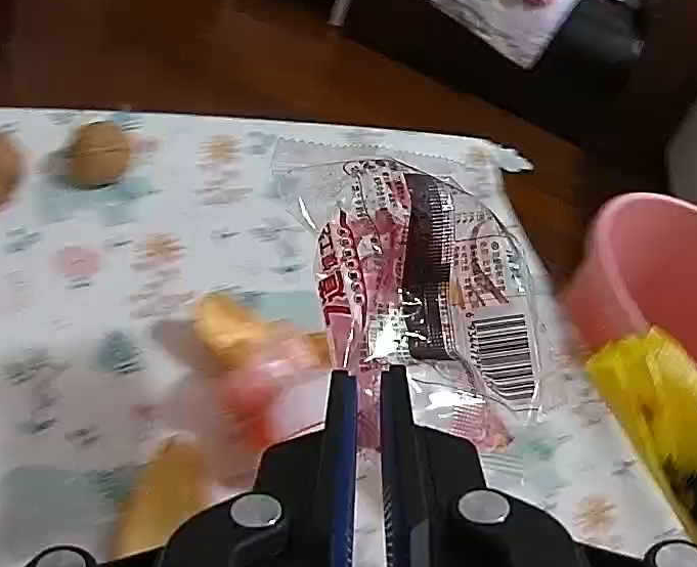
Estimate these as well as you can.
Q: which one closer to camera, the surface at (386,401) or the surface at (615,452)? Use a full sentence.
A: Comparing the surface at (386,401) with the surface at (615,452), the nearer to the camera is the surface at (386,401).
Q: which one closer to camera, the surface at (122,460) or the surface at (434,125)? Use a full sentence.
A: Comparing the surface at (122,460) with the surface at (434,125), the nearer to the camera is the surface at (122,460).
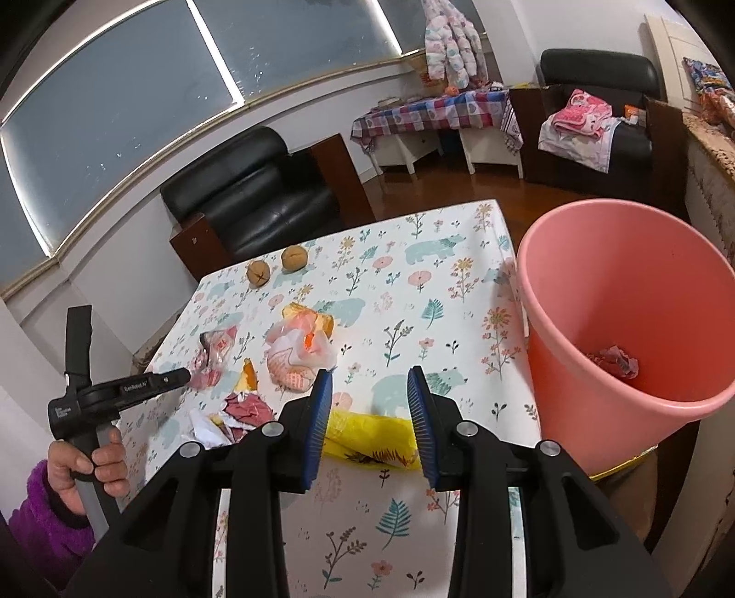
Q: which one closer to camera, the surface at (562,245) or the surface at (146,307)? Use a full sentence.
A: Comparing the surface at (562,245) with the surface at (146,307), the nearer to the camera is the surface at (562,245).
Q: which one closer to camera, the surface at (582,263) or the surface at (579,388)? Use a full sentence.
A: Comparing the surface at (582,263) with the surface at (579,388), the nearer to the camera is the surface at (579,388).
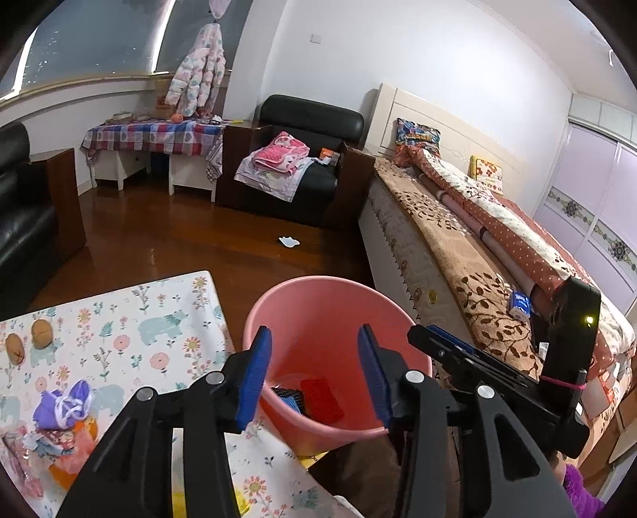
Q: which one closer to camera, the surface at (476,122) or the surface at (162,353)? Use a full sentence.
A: Comparing the surface at (476,122) with the surface at (162,353), the nearer to the camera is the surface at (162,353).
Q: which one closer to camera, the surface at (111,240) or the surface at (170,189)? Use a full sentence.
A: Comparing the surface at (111,240) with the surface at (170,189), the nearer to the camera is the surface at (111,240).
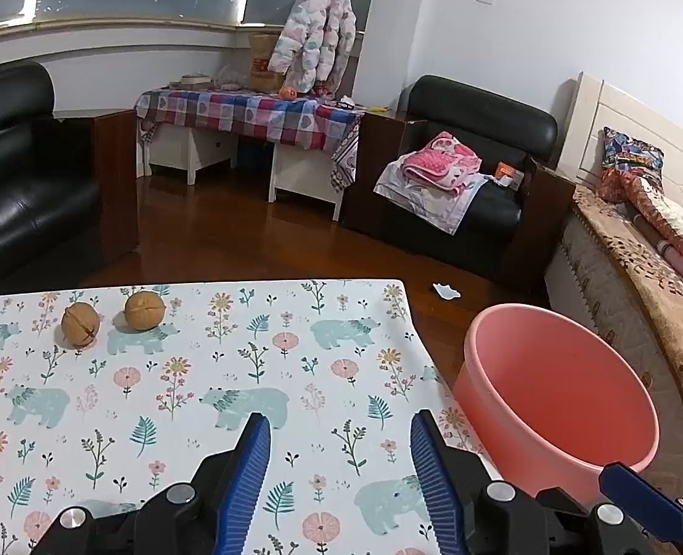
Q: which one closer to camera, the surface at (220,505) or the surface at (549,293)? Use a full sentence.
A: Comparing the surface at (220,505) with the surface at (549,293), the nearer to the camera is the surface at (220,505).
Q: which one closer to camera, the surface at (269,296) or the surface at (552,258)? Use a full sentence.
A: Comparing the surface at (269,296) with the surface at (552,258), the nearer to the camera is the surface at (269,296).
